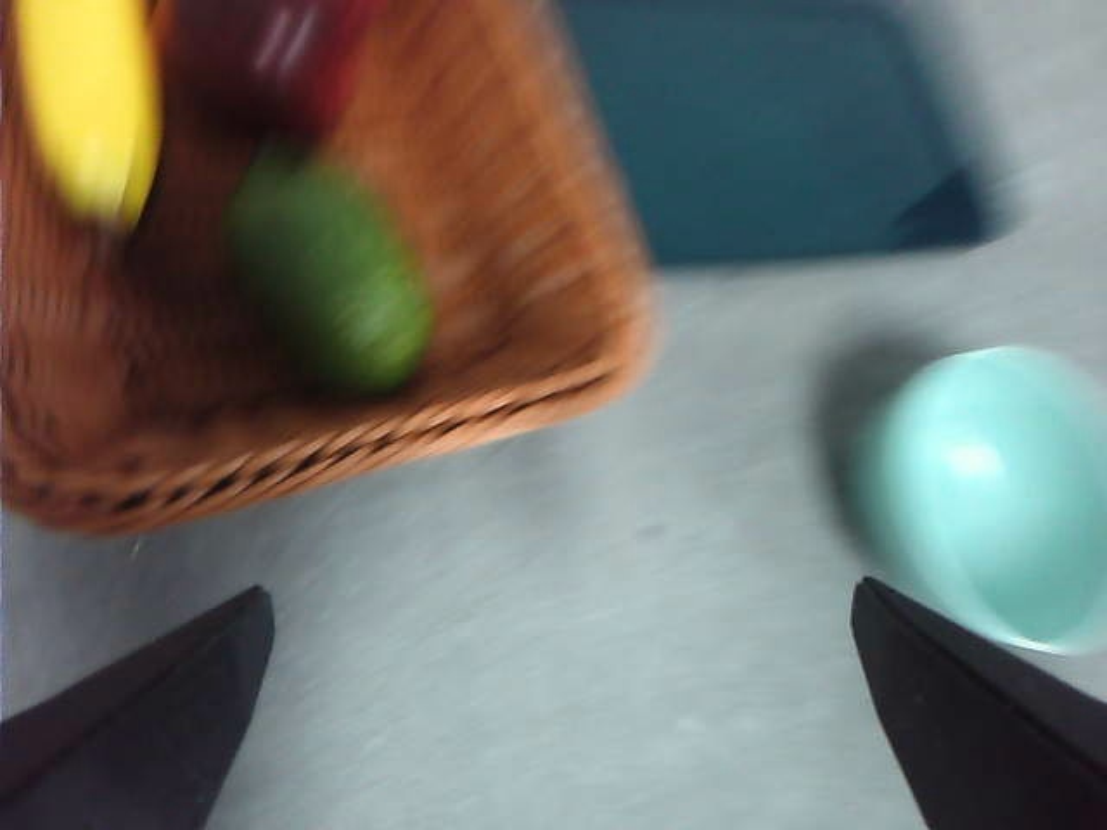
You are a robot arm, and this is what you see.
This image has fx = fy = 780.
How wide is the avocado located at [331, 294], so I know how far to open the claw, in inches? 1.8 in
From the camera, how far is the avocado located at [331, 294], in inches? 8.9 in
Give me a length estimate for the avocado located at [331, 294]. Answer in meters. 0.076 m
